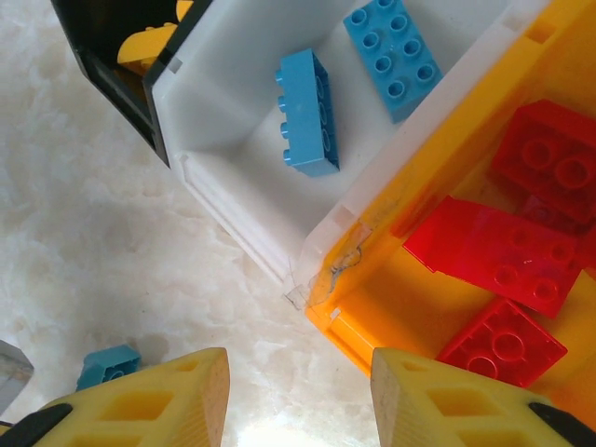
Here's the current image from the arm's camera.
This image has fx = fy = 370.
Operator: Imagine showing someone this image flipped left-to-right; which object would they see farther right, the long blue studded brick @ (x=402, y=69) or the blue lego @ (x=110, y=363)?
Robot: the blue lego
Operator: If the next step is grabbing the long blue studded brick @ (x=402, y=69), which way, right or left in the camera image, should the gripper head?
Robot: right
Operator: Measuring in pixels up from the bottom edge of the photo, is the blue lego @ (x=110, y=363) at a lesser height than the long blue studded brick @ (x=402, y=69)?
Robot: yes
